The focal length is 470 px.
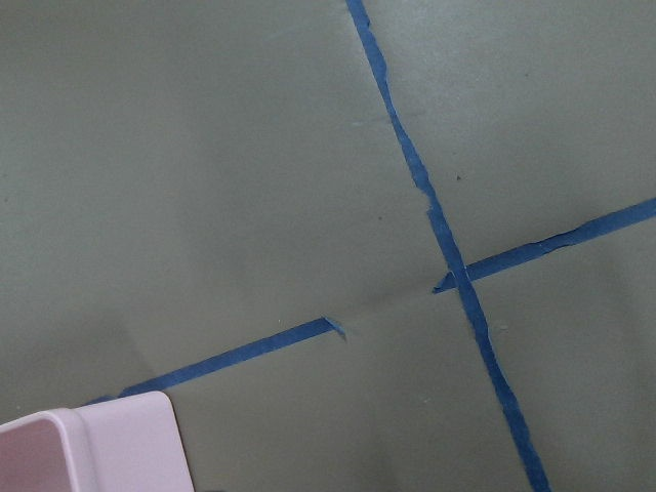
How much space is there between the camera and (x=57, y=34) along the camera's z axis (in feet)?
1.298

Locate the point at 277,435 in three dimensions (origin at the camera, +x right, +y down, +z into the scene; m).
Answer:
(-0.034, 0.128, 0.317)

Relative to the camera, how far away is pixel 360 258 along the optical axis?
1.018 ft

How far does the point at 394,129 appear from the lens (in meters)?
0.310

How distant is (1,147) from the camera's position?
0.403 meters

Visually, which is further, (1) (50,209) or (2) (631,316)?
(1) (50,209)

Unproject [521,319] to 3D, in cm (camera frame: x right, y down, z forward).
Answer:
(11.5, 4.5, 28.1)

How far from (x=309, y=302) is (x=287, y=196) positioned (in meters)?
0.075

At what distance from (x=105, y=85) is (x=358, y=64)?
8.15 inches

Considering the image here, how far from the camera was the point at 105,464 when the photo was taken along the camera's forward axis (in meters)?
0.260

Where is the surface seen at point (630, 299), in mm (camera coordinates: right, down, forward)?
(171, 31, 267)

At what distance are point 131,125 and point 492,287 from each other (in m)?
0.290

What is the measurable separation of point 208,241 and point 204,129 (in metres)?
0.083

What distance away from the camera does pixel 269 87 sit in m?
0.338

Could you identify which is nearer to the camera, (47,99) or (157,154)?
(157,154)

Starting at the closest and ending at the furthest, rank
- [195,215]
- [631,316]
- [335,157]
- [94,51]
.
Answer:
1. [631,316]
2. [335,157]
3. [195,215]
4. [94,51]

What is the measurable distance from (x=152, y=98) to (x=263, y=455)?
0.275 m

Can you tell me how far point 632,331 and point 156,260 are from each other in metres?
0.314

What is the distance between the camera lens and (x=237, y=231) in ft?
1.104

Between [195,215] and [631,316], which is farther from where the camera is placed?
[195,215]

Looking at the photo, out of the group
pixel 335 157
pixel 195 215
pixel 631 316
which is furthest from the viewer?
pixel 195 215

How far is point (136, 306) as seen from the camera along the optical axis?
13.94 inches

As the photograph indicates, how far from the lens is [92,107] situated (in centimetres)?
37.9
